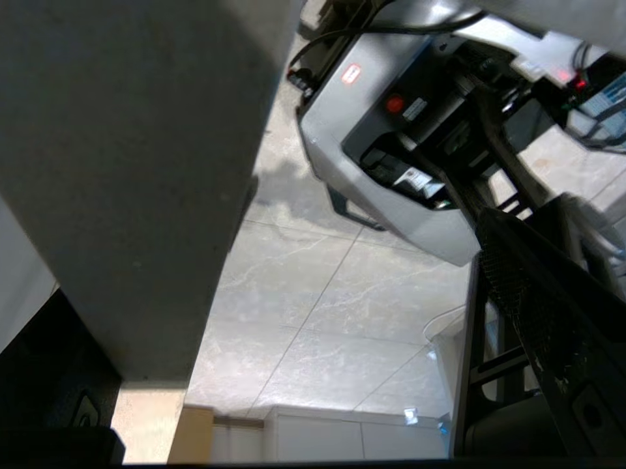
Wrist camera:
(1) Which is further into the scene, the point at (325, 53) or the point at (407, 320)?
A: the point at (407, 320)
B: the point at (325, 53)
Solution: A
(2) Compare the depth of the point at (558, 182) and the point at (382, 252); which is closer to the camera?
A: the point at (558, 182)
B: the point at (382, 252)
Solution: A
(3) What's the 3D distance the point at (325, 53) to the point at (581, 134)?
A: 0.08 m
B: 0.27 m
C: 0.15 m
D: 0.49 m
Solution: D
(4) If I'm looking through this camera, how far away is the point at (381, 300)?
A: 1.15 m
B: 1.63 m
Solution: B
